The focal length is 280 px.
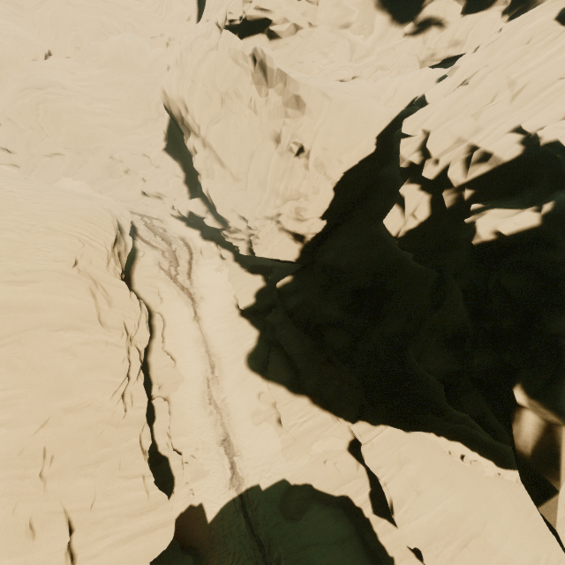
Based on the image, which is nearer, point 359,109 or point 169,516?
point 169,516

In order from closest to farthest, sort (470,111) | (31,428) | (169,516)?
(31,428)
(470,111)
(169,516)

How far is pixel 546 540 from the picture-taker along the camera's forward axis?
17.0 meters

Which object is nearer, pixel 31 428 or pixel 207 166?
pixel 31 428

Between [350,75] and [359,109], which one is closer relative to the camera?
[359,109]

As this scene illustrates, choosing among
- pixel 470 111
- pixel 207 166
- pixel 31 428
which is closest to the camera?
pixel 31 428

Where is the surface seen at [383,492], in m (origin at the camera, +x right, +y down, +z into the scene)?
(6.50, 13.48, 18.16)

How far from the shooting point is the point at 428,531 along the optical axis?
53.7 feet

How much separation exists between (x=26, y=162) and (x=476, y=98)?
42.9 m

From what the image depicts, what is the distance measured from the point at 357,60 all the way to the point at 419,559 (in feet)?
119

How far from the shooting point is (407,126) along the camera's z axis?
13664 mm

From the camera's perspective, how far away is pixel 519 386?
20.4 feet

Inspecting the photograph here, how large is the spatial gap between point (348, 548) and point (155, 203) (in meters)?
35.2

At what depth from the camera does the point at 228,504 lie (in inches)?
740

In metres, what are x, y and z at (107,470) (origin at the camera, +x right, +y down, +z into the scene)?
(-8.16, 8.73, 13.15)

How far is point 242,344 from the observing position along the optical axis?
25.2m

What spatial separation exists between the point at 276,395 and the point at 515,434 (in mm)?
18227

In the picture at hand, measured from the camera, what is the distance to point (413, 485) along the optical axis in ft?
58.9

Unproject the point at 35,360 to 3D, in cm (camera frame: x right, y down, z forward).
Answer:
(-1061, 336, 1215)

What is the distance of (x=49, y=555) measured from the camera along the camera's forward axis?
10.5 m

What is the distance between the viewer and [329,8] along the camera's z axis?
20438 mm

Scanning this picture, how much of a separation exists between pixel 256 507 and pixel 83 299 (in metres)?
17.2

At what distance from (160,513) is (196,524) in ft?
16.7
